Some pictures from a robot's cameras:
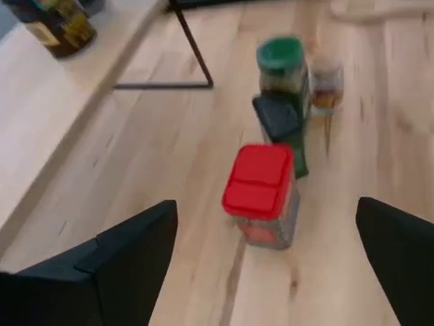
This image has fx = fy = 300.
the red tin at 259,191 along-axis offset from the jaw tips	4.5 in
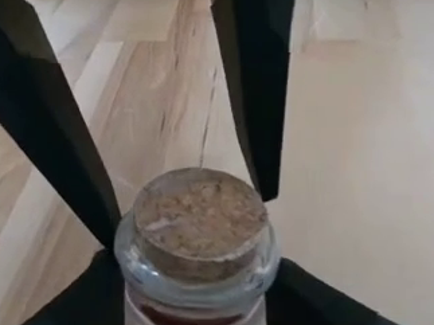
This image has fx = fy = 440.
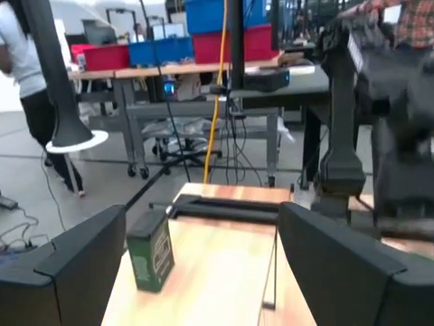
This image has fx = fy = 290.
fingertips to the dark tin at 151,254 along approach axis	6.9 in
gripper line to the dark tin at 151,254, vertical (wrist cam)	down by 5.8 in
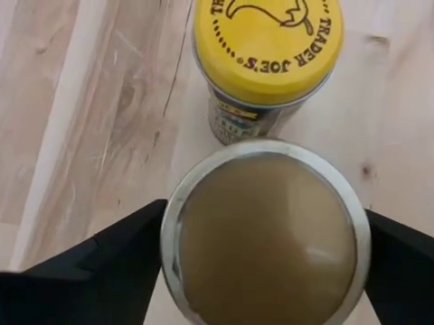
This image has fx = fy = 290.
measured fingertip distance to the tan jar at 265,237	1.3 in
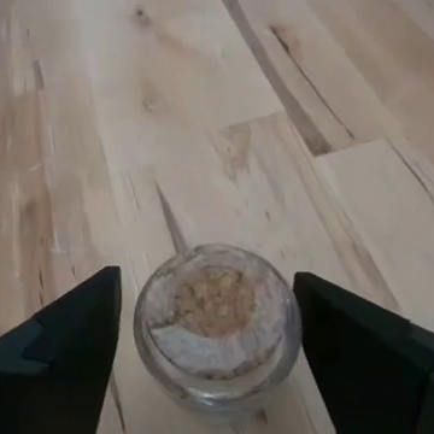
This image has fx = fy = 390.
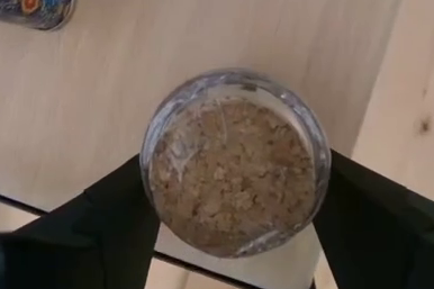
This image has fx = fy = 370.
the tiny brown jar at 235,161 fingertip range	1.4 in
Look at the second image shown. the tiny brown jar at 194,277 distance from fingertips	0.8 in
